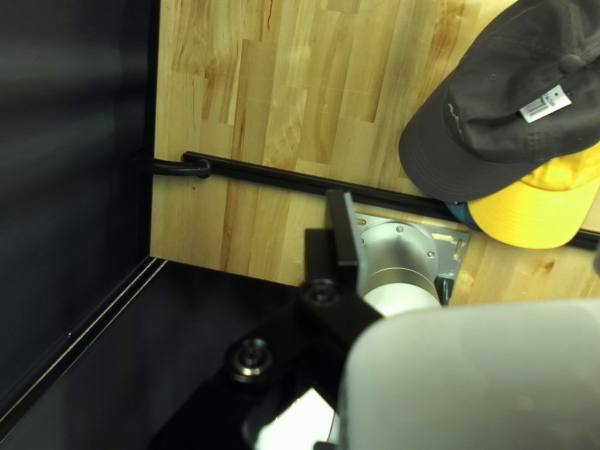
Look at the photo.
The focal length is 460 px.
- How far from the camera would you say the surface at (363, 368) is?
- The depth is 71 mm.
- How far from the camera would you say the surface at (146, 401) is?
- The depth is 752 mm.
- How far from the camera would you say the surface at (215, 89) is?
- The depth is 602 mm.
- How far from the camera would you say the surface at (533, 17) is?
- The depth is 423 mm.
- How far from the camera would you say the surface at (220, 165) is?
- The depth is 625 mm.
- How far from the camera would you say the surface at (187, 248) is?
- The depth is 693 mm.
